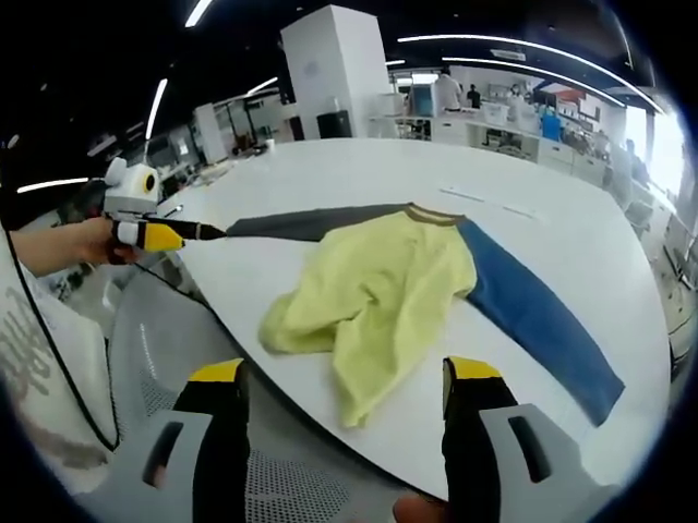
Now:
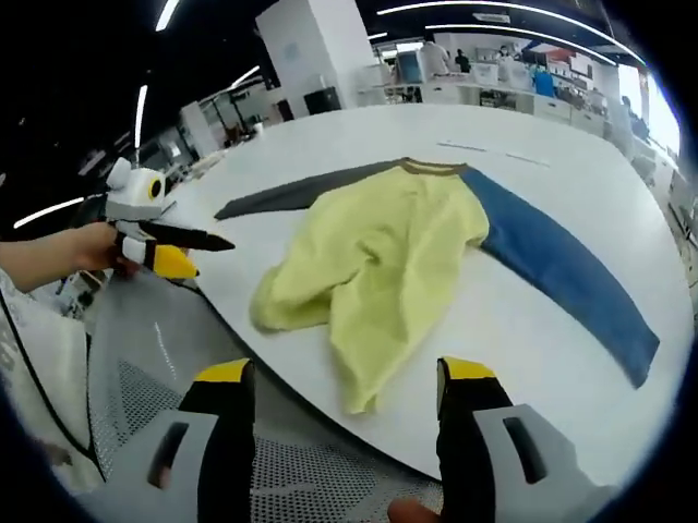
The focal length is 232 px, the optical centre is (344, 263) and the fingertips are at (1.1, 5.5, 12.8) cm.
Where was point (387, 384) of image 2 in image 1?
[376, 407]
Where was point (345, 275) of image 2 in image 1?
[349, 312]
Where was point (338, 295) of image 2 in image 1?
[342, 330]
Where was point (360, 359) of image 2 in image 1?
[356, 383]
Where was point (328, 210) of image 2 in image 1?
[337, 248]
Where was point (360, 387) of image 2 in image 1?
[355, 405]
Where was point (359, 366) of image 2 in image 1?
[355, 389]
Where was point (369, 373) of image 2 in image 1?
[362, 395]
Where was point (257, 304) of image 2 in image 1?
[268, 328]
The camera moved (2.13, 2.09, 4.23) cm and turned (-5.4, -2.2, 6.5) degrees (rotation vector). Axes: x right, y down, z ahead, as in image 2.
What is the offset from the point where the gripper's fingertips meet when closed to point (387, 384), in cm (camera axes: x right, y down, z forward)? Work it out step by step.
In image 1: (376, 407)
Lens distortion: too large to triangulate
Depth by eye ~ 17.7 cm
Right of the camera ~ 3.7 cm
Down from the camera ~ 10.5 cm
From the fingertips = (right, down, depth) - fingertips = (3.7, 10.5, 17.7) - (1.1, 5.5, 12.8) = (2.6, 5.0, 4.9) cm
Is that point where the fingertips would close? no
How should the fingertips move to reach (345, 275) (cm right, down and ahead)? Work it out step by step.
In image 1: (349, 312)
Lens distortion: small
Without the rotation = (349, 312) rotated by (5.4, 2.2, -6.5) degrees = (362, 288)
Parallax in x = 362 - 345 = 17 px
Pixels from centre = 362 - 344 = 18 px
Depth = (focal length * move right - pixels from centre * move ahead) / parallax = (232 * 2.13 - 18 * 4.23) / 17 = (494.16 - 76.14) / 17 = 418.02 / 17 = 24.6 cm
Right of the camera = (x - centre x) * depth / focal length = (345 - 344) * 24.6 / 232 = 0.1 cm
Down from the camera = (y - centre y) * depth / focal length = (275 - 263) * 24.6 / 232 = 1.3 cm
From the fingertips = (right, down, depth) - fingertips = (0.1, 1.3, 24.6) - (1.1, 5.5, 12.8) = (-1.0, -4.2, 11.8) cm
Is that point where the fingertips would close? no
